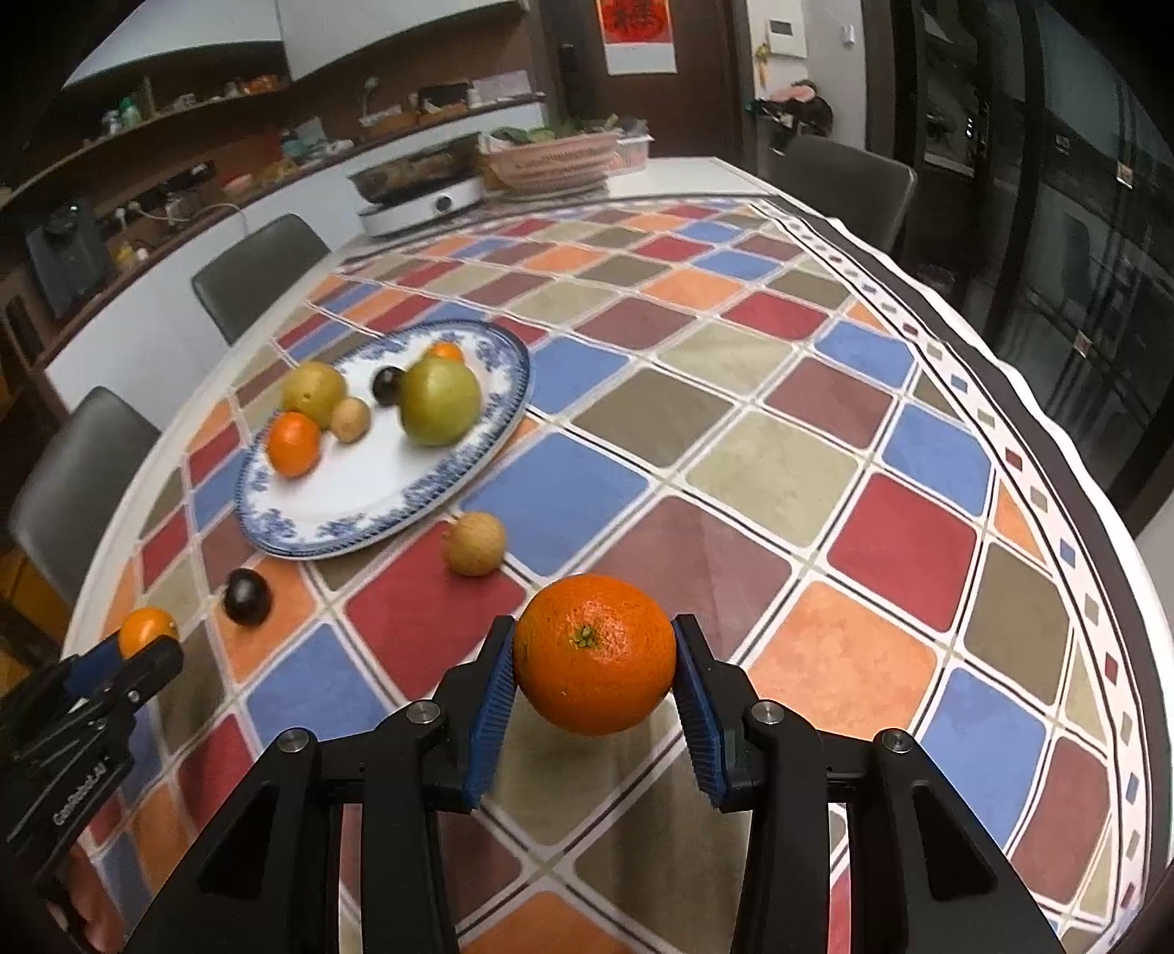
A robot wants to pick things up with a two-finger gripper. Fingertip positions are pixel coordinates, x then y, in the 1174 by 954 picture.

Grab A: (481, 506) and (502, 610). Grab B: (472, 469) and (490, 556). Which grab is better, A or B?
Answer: A

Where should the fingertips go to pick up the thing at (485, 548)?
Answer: [[419, 569], [543, 530]]

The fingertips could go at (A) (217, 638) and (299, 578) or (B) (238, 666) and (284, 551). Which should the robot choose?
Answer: A

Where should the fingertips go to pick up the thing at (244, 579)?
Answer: [[219, 623], [295, 583]]

